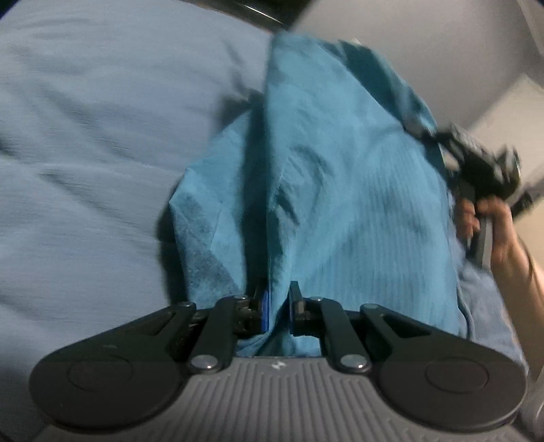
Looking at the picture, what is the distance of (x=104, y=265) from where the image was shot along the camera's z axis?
0.430 ft

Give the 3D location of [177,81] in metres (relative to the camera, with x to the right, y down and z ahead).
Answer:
(-0.134, -0.197, 0.287)

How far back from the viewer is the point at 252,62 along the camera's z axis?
0.462 meters

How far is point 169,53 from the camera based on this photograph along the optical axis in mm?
319

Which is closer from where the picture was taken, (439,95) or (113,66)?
(113,66)

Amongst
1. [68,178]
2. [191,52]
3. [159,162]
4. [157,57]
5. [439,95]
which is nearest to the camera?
[68,178]

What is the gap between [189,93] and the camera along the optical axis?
0.285m

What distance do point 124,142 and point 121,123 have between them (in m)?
0.028

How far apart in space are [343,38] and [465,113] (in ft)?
5.170

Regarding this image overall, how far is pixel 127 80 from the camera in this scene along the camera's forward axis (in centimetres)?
23.2

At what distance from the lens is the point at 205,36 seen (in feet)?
1.419

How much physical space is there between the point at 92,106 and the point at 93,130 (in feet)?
0.122

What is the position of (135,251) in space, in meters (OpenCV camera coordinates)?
(-0.093, 0.017, 0.150)

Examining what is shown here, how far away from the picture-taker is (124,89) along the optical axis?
22.1cm

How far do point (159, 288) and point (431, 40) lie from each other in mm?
2343

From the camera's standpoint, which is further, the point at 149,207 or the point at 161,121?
the point at 161,121

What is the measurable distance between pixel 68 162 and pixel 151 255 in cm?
10.3

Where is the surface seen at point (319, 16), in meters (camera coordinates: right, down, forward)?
(0.303, -1.431, 1.266)

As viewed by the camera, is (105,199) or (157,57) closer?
(105,199)

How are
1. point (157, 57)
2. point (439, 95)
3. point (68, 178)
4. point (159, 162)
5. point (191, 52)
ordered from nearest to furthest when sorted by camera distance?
1. point (68, 178)
2. point (159, 162)
3. point (157, 57)
4. point (191, 52)
5. point (439, 95)

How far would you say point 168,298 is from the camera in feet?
0.488

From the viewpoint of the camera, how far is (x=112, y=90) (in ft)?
0.684

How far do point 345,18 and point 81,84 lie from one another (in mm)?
1834
